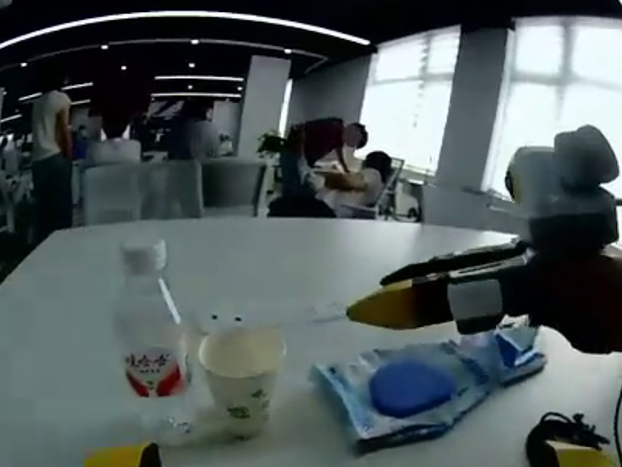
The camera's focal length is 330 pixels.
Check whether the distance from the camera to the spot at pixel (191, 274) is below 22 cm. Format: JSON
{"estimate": false}

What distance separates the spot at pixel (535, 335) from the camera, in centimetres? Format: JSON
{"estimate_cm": 35.8}

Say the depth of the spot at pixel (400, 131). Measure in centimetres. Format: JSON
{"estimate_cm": 371.5}

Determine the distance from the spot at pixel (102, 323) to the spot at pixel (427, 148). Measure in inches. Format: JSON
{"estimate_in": 136.9}

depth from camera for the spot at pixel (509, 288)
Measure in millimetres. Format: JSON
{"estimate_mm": 159}

